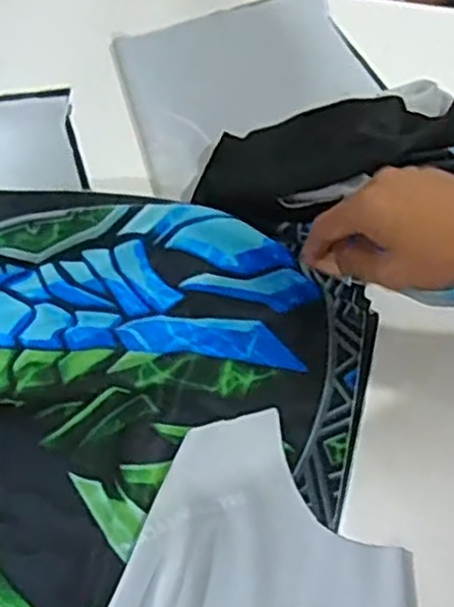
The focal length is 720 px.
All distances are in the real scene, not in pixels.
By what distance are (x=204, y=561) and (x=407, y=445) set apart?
0.171 m

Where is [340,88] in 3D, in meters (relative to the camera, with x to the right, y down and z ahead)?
(0.100, -0.186, 0.656)

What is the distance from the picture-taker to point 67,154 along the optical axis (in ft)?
2.095

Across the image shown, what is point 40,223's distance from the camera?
589 millimetres

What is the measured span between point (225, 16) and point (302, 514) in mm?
448

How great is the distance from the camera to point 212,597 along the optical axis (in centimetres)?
47.6

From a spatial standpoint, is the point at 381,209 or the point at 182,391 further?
the point at 182,391

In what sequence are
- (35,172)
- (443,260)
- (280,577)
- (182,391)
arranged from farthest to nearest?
(35,172) > (182,391) > (280,577) > (443,260)

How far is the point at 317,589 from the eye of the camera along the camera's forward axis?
47.7 centimetres

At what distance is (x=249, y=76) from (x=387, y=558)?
1.385ft

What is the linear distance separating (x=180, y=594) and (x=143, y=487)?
0.266 ft

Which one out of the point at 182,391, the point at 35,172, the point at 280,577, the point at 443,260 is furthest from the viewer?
the point at 35,172

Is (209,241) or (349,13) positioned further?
(349,13)

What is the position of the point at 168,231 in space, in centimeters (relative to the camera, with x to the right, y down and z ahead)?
(-4.7, -5.6, 58.8)

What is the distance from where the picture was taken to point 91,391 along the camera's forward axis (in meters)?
0.541

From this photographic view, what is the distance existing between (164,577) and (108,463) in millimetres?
94

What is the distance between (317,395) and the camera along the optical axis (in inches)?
21.08

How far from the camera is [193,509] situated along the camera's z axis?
49.0 cm

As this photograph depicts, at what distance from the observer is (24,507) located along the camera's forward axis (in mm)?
510

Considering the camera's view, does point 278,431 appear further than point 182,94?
No

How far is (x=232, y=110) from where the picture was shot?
25.39 inches

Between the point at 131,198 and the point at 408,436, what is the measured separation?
0.288m

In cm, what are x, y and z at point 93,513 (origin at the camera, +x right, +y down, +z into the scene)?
(-9.6, 15.1, 50.4)
